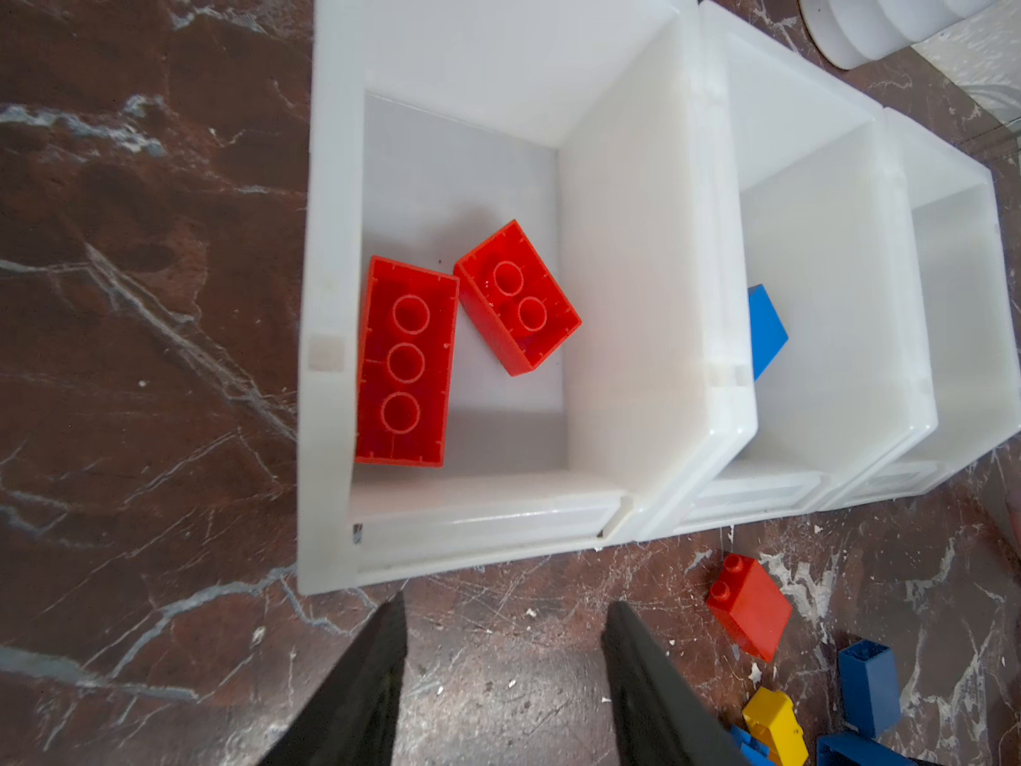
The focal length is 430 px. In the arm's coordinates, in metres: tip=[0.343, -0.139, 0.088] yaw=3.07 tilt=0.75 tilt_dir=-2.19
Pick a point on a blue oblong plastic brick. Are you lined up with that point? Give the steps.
Blue oblong plastic brick: pixel (866, 660)
Going straight down, the gripper lands at: (436, 577)
Error right in the image ≈ 0.272 m
Error up in the image ≈ -0.080 m
Image right, in the arm's axes = (cos(yaw), sin(yaw)) = (cos(3.07), sin(3.07)) = (-0.997, 0.072)
Image up, in the arm's axes = (-sin(yaw), cos(yaw)) = (-0.072, -0.997)
Move = error right × image right + error up × image up = 0.272 × (-0.997, 0.072) + (-0.080) × (-0.072, -0.997) = (-0.265, 0.099) m
Target = tip + move = (0.343, -0.139) + (-0.265, 0.099) = (0.078, -0.040) m
Distance to move = √((-0.265)² + 0.099²) = 0.283 m
Lined up (within 0.02 m)? 0.283 ≥ 0.02, so no
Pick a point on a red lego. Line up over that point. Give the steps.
Red lego: pixel (517, 307)
Going straight down, the gripper lands at: (436, 577)
Error right in the image ≈ 0.033 m
Error up in the image ≈ 0.089 m
Image right, in the arm's axes = (cos(yaw), sin(yaw)) = (cos(3.07), sin(3.07)) = (-0.997, 0.072)
Image up, in the arm's axes = (-sin(yaw), cos(yaw)) = (-0.072, -0.997)
Move = error right × image right + error up × image up = 0.033 × (-0.997, 0.072) + 0.089 × (-0.072, -0.997) = (-0.039, -0.086) m
Target = tip + move = (0.343, -0.139) + (-0.039, -0.086) = (0.304, -0.225) m
Distance to move = √((-0.039)² + (-0.086)²) = 0.094 m
Lined up before the move (within 0.02 m)? 0.094 ≥ 0.02, so no
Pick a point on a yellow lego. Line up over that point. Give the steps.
Yellow lego: pixel (769, 713)
Going straight down, the gripper lands at: (436, 577)
Error right in the image ≈ 0.186 m
Error up in the image ≈ -0.089 m
Image right, in the arm's axes = (cos(yaw), sin(yaw)) = (cos(3.07), sin(3.07)) = (-0.997, 0.072)
Image up, in the arm's axes = (-sin(yaw), cos(yaw)) = (-0.072, -0.997)
Move = error right × image right + error up × image up = 0.186 × (-0.997, 0.072) + (-0.089) × (-0.072, -0.997) = (-0.179, 0.102) m
Target = tip + move = (0.343, -0.139) + (-0.179, 0.102) = (0.164, -0.037) m
Distance to move = √((-0.179)² + 0.102²) = 0.206 m
Lined up before the move (within 0.02 m)? 0.206 ≥ 0.02, so no
